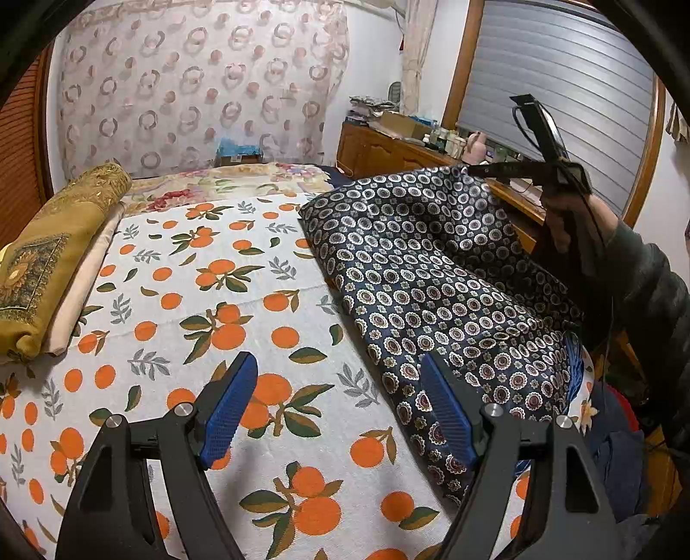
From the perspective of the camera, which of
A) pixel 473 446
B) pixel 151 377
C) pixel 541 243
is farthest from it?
pixel 541 243

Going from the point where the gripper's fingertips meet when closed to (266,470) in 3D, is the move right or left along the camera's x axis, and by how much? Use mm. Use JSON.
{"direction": "left", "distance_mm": 40}

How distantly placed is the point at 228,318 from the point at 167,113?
1891 mm

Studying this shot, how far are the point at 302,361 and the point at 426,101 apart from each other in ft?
7.069

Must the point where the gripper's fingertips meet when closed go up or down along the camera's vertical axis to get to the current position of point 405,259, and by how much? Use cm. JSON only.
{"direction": "up", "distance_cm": 6.4}

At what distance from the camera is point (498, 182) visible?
3.923 feet

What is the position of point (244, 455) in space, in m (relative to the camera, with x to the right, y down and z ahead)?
(-0.053, 0.093, 0.121)

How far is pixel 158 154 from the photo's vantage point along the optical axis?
1.353m

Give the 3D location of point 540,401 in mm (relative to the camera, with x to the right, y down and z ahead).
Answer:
(157, 87, 149)

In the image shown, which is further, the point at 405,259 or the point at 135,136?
the point at 135,136

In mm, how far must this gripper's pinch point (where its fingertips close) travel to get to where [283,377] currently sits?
55

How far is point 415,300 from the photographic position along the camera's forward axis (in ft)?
0.743

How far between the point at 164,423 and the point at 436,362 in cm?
10.4

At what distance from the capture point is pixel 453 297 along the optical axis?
238 mm

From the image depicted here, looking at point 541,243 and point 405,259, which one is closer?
point 405,259

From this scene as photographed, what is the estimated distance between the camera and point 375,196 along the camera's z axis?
29.8cm

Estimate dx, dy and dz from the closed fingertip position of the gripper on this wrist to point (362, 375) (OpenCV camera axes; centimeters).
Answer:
(1.6, 2.5, 4.8)

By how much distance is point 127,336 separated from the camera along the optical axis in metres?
0.154

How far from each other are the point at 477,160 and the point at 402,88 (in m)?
0.892

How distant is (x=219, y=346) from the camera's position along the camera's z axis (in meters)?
0.172

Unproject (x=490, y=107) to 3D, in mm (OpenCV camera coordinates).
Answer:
(998, -1202, 1237)

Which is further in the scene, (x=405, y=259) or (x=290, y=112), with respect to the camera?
(x=290, y=112)

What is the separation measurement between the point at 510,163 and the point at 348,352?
0.257m

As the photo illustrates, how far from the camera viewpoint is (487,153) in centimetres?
133.1

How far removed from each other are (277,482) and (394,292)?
17.1 centimetres

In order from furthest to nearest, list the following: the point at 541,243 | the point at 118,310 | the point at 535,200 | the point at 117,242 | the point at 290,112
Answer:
the point at 290,112 > the point at 535,200 > the point at 541,243 > the point at 117,242 > the point at 118,310

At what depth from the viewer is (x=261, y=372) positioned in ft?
0.540
